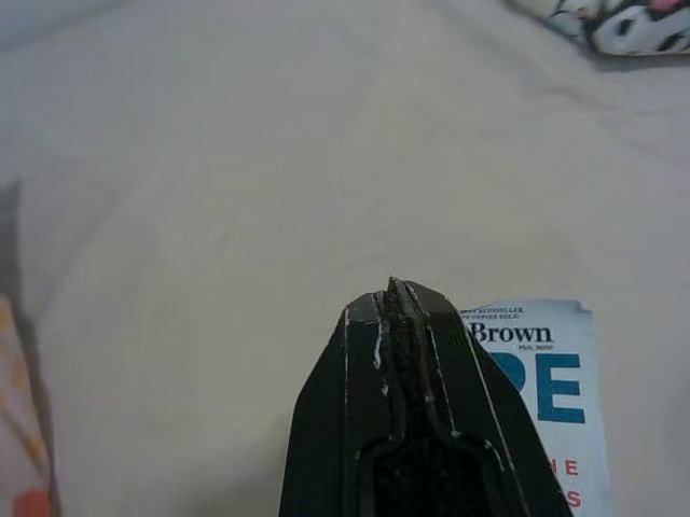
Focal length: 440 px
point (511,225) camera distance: 9.3 inches
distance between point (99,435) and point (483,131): 10.9 inches
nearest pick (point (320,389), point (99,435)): point (320,389)
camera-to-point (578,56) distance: 12.2 inches
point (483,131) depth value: 10.9 inches
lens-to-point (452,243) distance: 9.4 inches
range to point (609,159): 10.0 inches
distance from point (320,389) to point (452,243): 7.2 inches
